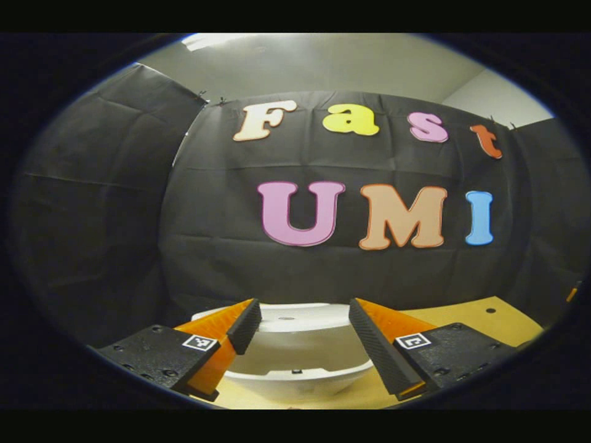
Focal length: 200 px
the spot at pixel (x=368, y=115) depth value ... 701 millimeters
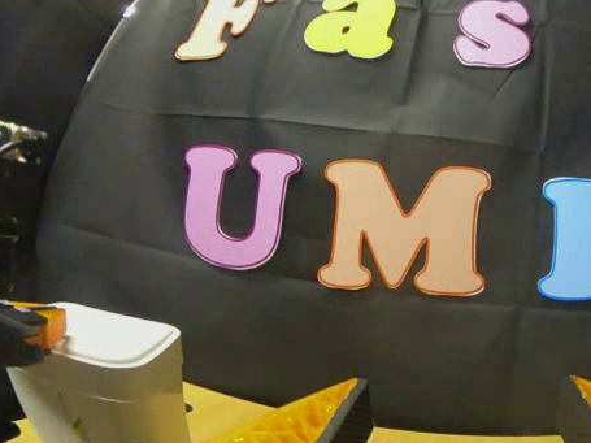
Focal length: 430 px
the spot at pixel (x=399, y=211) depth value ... 899 millimeters
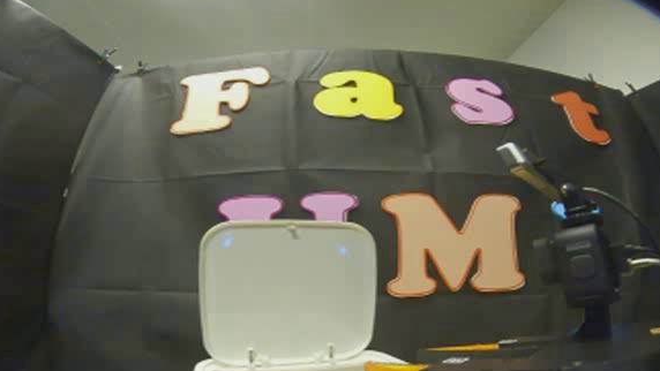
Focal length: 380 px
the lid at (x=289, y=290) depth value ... 371 millimeters
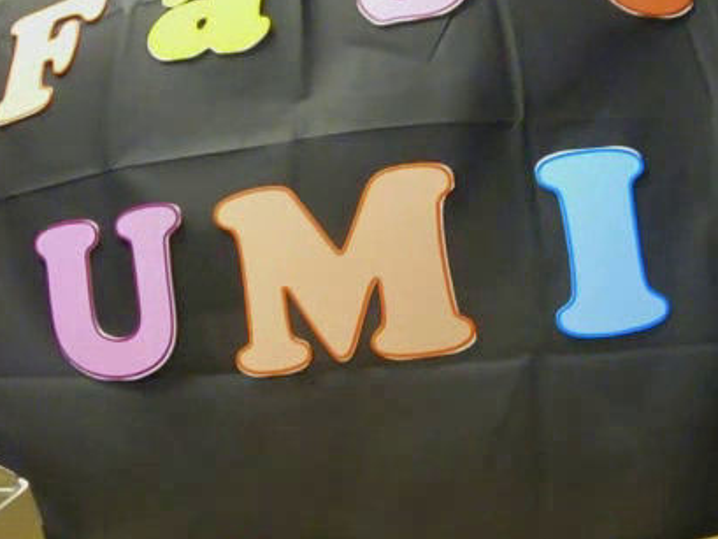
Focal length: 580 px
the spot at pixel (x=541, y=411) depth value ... 760 millimeters
